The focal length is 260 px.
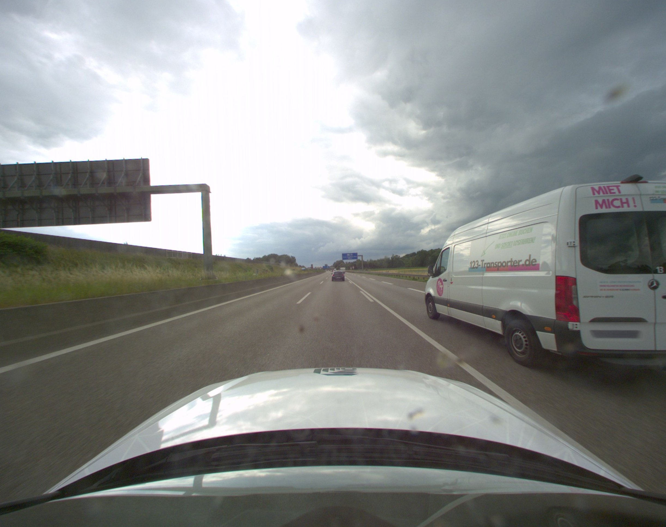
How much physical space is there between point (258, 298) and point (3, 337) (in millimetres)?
10229

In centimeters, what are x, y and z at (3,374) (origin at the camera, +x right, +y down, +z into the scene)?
(-515, 171, 405)

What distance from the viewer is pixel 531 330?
3.91m

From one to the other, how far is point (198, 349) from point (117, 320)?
4.02 metres

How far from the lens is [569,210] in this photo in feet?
11.1

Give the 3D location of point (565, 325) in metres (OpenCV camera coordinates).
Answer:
(3.13, 0.82, 3.56)

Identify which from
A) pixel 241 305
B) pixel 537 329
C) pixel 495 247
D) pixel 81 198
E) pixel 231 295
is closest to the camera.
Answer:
pixel 537 329

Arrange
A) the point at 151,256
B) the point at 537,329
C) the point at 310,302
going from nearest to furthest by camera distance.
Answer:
the point at 537,329 → the point at 310,302 → the point at 151,256

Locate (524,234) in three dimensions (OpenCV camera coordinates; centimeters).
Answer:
(299, -44, 415)

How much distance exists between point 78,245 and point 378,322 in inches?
1994

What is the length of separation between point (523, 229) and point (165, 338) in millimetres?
7515

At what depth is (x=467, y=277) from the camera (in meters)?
5.81

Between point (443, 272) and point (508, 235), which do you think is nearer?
point (508, 235)

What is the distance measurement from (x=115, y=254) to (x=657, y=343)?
191ft

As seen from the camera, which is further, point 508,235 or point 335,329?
point 335,329

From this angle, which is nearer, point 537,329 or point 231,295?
point 537,329

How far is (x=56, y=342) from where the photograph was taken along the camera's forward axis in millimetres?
5648

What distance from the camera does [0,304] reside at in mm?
5194

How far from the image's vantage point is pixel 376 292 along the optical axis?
1717 cm

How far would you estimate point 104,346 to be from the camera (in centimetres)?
551

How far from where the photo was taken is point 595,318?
293 centimetres

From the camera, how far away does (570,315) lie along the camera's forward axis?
3213 mm

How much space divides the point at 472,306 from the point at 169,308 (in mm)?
9816
